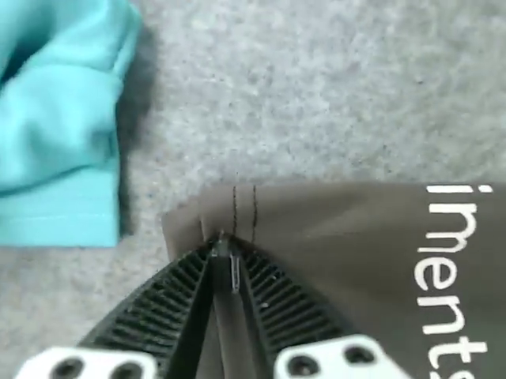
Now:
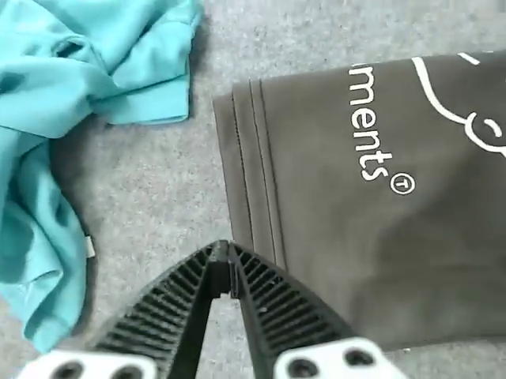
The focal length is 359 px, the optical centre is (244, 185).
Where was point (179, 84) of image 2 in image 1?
[100, 178]
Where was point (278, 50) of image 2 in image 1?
[295, 119]
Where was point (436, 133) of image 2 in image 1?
out of view
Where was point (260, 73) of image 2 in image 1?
[258, 164]
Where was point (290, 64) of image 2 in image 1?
[316, 150]
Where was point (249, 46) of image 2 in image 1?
[238, 106]
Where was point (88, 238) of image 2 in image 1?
out of view
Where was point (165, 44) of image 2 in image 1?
[58, 114]
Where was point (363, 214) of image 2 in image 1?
out of view
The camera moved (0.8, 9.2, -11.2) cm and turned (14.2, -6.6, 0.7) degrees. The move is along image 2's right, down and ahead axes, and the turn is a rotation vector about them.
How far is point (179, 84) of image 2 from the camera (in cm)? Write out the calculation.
Same point in image 1: (100, 178)
Lens distortion: small
Without the rotation = (100, 178) rotated by (-14.2, 6.6, -0.7) degrees = (144, 269)
Disparity in y = 269 - 84 = 185 px
Pixels from centre = 269 - 185 = 84 px
Depth = (focal length * move down - pixels from centre * move ahead) / disparity = (359 * 9.2 - 84 * (-11.2)) / 185 = (3302.8 - (-940.8)) / 185 = 4243.6 / 185 = 22.9 cm
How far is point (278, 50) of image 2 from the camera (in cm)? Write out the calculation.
Same point in image 1: (295, 119)
Lens distortion: small
Without the rotation = (295, 119) rotated by (-14.2, 6.6, -0.7) degrees = (337, 207)
Disparity in y = 207 - 50 = 157 px
Pixels from centre = 207 - 185 = 22 px
Depth = (focal length * move down - pixels from centre * move ahead) / disparity = (359 * 9.2 - 22 * (-11.2)) / 157 = (3302.8 - (-246.4)) / 157 = 3549.2 / 157 = 22.6 cm
